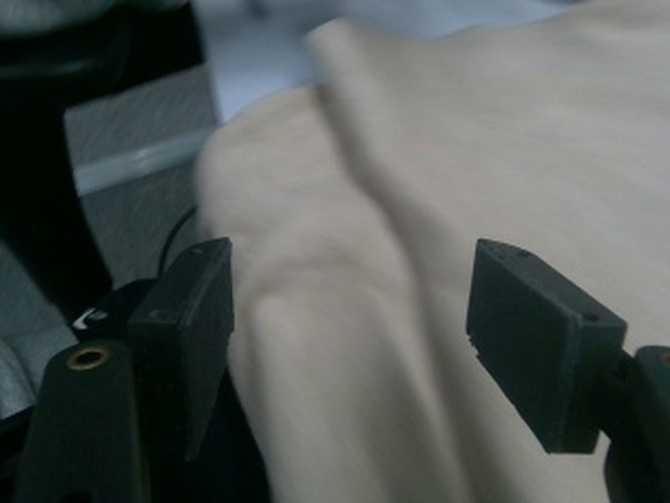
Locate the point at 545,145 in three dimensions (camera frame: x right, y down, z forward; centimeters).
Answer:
(8.9, -4.5, 19.7)

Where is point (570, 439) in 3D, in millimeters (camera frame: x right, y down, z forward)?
(38, 31, 76)

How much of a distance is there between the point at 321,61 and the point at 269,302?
0.400 ft

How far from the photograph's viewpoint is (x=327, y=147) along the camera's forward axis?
0.206 meters

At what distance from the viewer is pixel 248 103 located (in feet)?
0.772

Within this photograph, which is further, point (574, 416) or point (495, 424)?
point (495, 424)

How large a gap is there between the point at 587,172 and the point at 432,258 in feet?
0.248

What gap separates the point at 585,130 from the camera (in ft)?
0.655

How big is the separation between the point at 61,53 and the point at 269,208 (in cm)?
13.0

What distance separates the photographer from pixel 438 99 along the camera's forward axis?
0.723 feet

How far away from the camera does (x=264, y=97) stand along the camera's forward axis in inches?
8.97

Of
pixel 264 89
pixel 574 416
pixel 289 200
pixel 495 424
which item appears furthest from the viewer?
pixel 264 89

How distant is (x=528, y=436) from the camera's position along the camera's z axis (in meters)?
0.133

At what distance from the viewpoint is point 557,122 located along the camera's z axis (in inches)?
8.03

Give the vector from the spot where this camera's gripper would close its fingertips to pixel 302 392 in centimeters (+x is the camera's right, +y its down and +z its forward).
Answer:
(-1.4, 4.0, 3.6)

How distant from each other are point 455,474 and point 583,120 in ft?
0.518

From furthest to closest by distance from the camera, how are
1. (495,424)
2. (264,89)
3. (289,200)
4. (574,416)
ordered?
(264,89) > (289,200) > (495,424) > (574,416)

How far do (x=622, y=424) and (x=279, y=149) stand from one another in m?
0.171

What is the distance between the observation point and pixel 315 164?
0.201 metres

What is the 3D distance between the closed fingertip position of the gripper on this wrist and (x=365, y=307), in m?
0.052

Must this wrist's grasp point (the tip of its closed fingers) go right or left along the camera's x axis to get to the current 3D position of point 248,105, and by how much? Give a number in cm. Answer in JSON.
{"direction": "left", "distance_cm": 4.7}

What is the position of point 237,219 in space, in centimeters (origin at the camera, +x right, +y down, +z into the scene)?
(-4.1, -1.4, 18.9)

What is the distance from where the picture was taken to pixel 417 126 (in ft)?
0.685

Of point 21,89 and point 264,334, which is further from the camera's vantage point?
point 21,89

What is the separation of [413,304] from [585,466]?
6.7 cm

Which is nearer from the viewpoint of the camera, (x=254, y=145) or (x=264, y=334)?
(x=264, y=334)

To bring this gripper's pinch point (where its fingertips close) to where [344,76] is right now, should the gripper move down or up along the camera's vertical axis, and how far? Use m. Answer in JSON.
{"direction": "up", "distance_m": 0.088}
